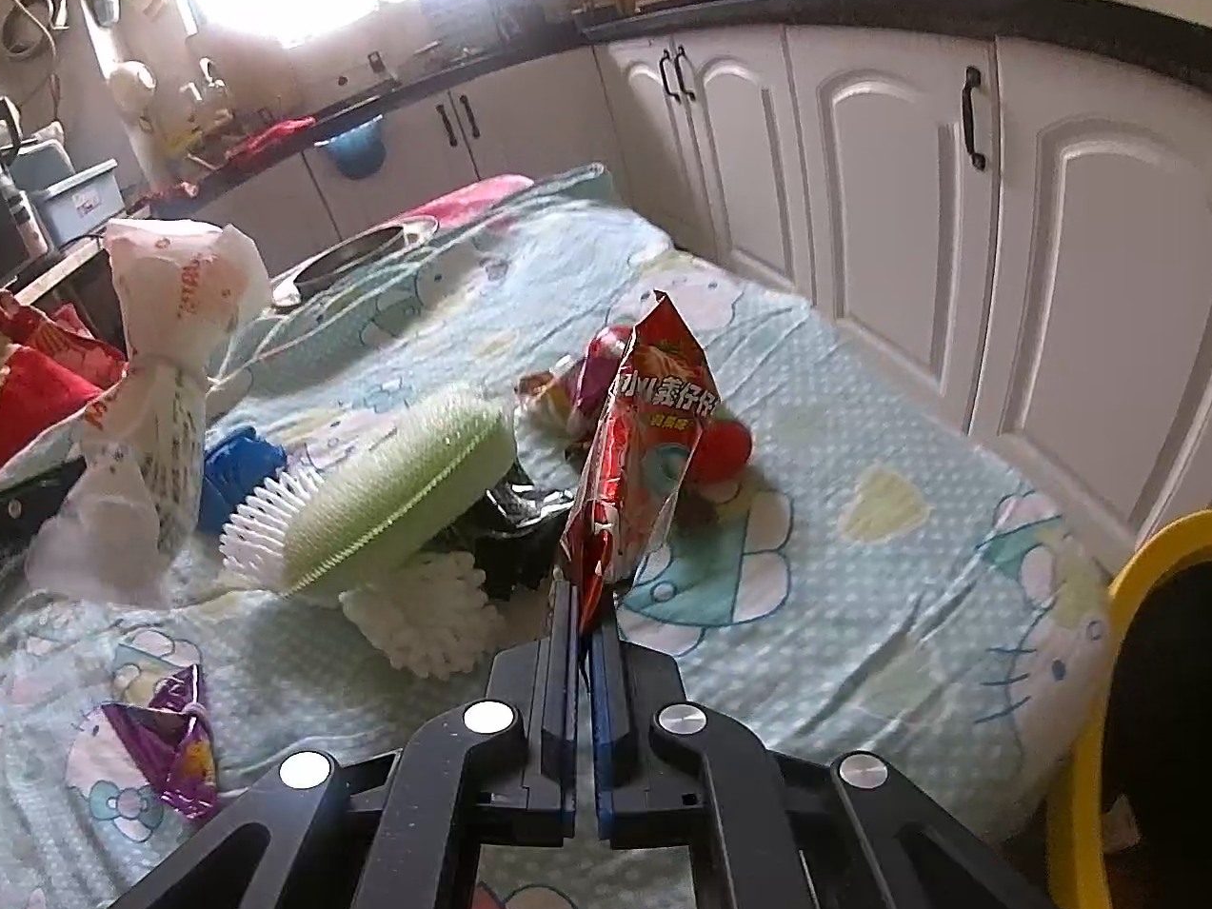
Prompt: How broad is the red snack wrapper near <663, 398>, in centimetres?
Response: 2.2 cm

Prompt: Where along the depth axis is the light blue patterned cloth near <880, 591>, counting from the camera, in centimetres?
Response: 16.8 cm

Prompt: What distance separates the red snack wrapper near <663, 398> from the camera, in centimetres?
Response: 14.4 cm

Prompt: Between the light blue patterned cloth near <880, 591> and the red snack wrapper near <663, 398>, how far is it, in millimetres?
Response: 99 mm

